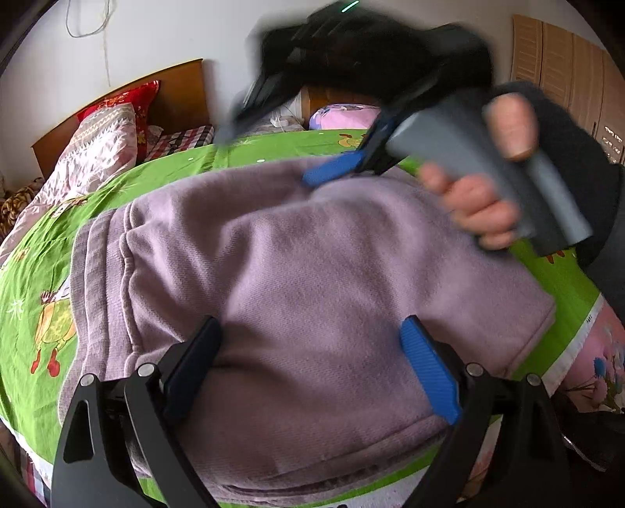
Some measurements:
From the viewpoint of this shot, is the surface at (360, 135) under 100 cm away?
Yep
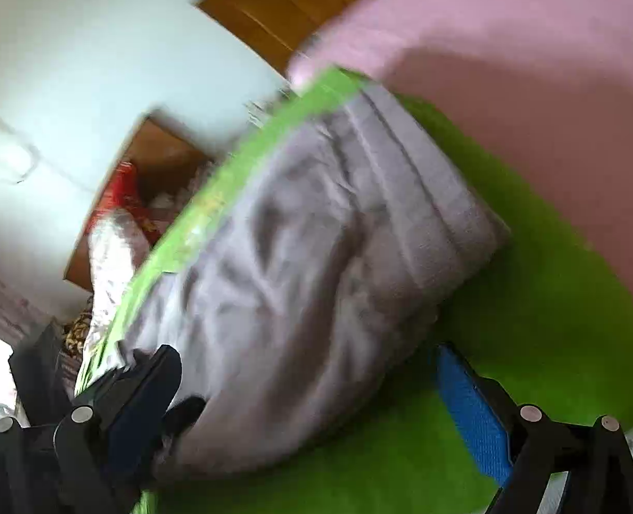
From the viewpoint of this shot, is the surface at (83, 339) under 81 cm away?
Nope
